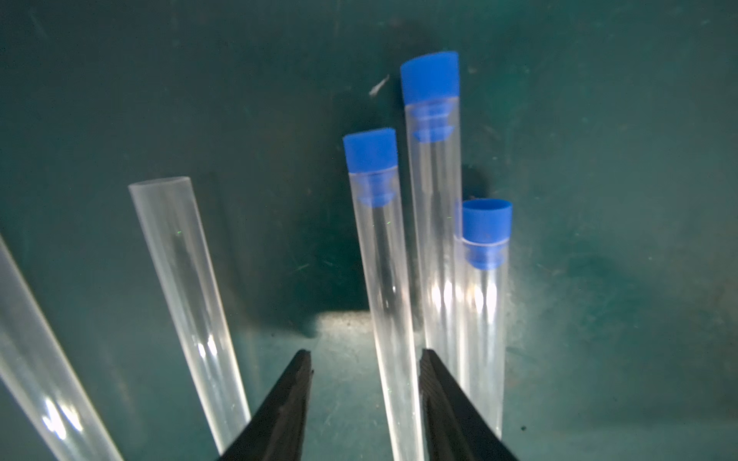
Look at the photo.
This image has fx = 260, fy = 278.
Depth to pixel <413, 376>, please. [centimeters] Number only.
10.6

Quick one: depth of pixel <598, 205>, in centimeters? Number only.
8.9

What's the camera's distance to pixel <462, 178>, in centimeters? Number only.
8.6

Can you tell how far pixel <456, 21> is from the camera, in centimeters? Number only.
7.3

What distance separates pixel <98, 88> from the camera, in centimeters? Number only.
7.5

